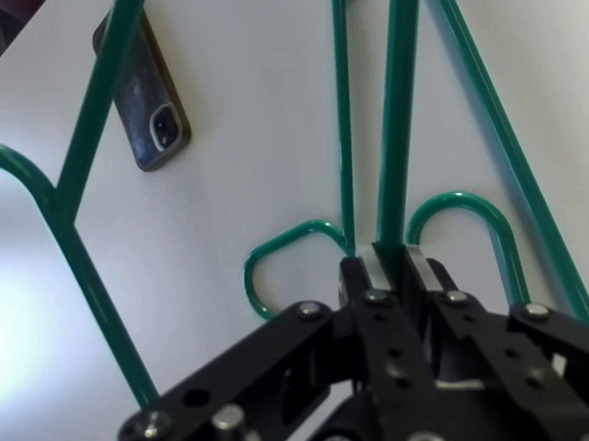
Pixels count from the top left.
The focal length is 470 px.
Which object, point (455, 337) or point (473, 148), has more distance to the camera?
(a) point (455, 337) (b) point (473, 148)
b
how far is point (513, 216) from point (455, 337) in real life
(a) 24 cm (b) 16 cm
b
Estimate how far from the lens point (445, 233) is.
(a) 14 cm (b) 27 cm
b
What's the straight distance from point (435, 13) over to point (473, 148)?
(a) 8 cm (b) 5 cm
a
What's the depth of point (214, 15) in this frame?
(a) 11 cm (b) 20 cm (c) 65 cm (d) 36 cm
d
